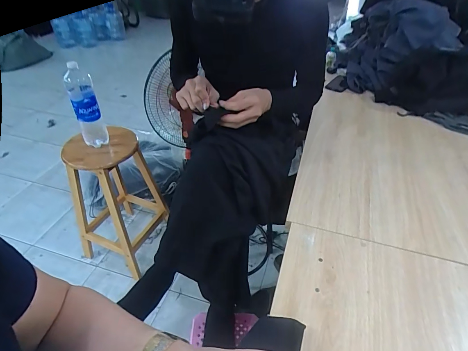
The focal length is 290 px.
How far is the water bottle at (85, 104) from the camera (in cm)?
107.1
